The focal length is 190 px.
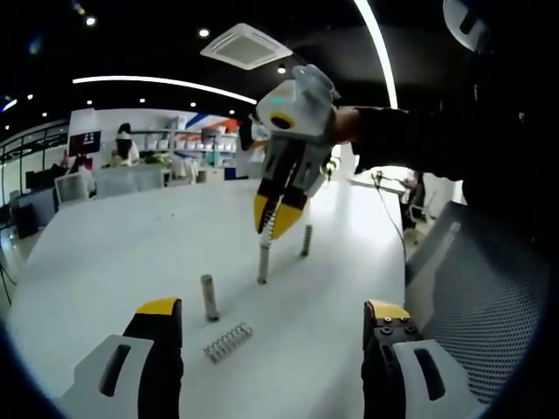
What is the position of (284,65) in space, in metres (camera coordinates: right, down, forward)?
(0.120, -2.741, 2.547)

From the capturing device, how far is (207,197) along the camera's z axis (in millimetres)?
777

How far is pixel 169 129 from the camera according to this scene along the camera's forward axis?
3.780 meters

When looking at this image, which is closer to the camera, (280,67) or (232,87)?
(280,67)

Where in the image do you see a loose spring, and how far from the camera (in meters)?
(228, 343), 0.146 meters

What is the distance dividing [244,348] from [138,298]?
152mm

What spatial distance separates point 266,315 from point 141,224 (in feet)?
1.376

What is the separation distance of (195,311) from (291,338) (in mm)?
113

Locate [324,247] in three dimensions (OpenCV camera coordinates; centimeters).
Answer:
(10.0, 6.6, 38.4)

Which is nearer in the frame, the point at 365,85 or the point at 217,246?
the point at 217,246

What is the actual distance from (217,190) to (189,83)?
3530mm

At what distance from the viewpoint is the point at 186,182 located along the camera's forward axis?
2649 mm

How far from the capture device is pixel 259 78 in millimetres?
3063

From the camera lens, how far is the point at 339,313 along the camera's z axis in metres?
0.198

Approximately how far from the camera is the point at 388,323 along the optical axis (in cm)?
7.0

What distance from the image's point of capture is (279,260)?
31.8cm

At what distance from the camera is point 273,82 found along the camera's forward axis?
10.690ft

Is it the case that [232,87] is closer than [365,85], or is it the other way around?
[365,85]
